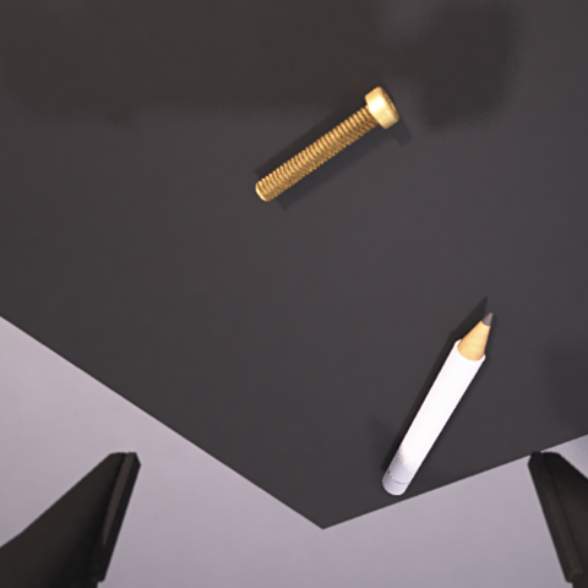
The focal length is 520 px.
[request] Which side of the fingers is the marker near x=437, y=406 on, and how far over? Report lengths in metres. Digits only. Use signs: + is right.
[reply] +0.052
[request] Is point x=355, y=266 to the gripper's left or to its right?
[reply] right
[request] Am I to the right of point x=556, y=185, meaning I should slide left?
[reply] No
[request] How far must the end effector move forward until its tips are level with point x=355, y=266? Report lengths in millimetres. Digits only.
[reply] 103
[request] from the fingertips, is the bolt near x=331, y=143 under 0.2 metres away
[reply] Yes
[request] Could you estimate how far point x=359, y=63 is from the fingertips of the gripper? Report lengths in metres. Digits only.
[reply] 0.122
